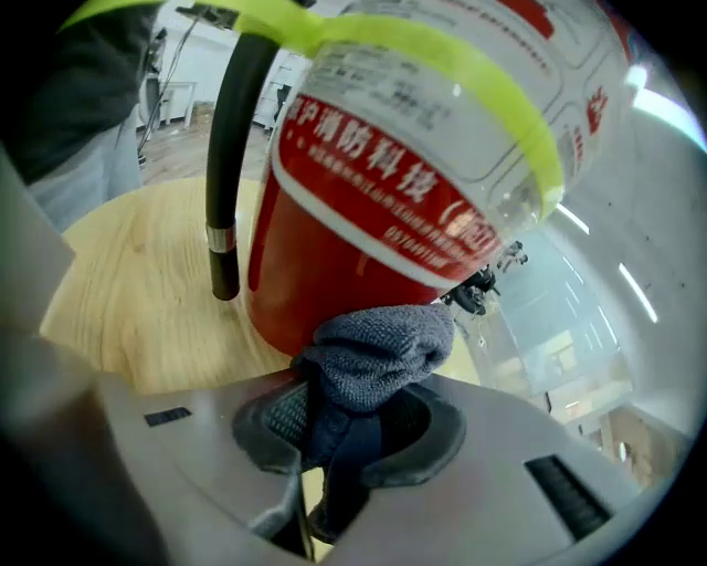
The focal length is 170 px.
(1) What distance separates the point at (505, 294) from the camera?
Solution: 3.7 m
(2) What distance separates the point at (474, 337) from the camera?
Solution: 1.9 m
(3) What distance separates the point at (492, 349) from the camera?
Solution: 2.1 m
